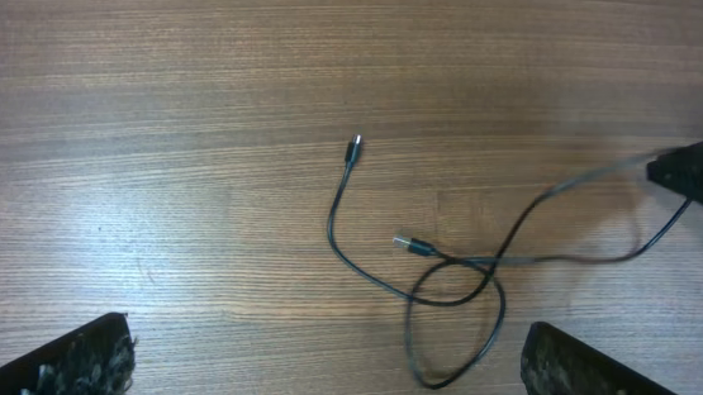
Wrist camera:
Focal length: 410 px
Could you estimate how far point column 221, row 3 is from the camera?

It's about 34.8 cm away.

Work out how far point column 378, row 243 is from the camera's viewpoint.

The camera is 32.2 cm from point column 378, row 243.

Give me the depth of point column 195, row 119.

32.4 cm.

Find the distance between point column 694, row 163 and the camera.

30.4 cm or so.

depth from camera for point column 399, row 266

32.0 cm, roughly.

